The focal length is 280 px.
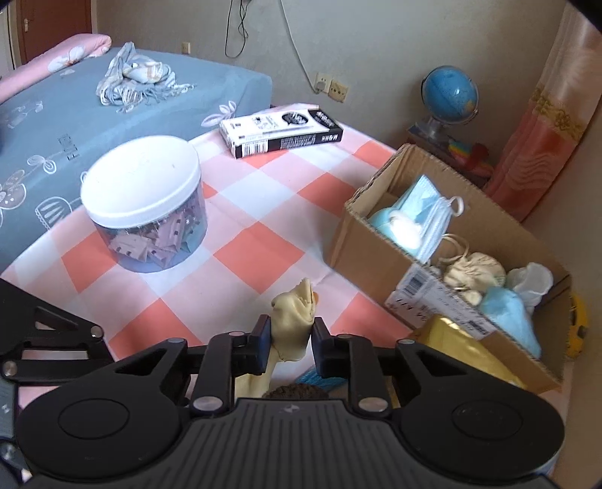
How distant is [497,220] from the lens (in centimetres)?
21.9

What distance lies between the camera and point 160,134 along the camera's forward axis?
1.915 feet

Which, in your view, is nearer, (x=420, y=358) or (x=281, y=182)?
(x=420, y=358)

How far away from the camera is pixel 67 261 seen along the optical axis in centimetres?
20.4

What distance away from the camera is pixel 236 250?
235mm

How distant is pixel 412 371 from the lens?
0.223 feet

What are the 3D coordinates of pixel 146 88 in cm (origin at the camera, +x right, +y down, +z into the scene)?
(-38.2, -45.1, 57.4)

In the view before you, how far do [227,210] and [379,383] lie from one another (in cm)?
22.8

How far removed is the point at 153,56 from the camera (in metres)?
0.800

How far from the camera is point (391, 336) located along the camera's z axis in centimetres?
20.3

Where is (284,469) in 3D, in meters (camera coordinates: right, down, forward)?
(-0.001, 0.037, 0.039)

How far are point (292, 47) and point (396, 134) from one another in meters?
0.652

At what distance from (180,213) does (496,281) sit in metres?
0.261

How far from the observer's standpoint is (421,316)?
0.615 ft

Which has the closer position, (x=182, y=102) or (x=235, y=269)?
(x=235, y=269)

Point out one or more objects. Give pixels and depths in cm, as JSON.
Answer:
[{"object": "bed", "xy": [113, 113], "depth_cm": 51.9}, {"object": "cardboard box", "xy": [361, 241], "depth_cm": 18.6}, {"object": "checked-cloth table", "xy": [263, 233], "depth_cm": 24.9}]

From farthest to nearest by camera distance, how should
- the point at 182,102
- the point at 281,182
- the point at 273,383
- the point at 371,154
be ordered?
the point at 182,102 → the point at 371,154 → the point at 281,182 → the point at 273,383

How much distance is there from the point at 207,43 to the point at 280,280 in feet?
5.868
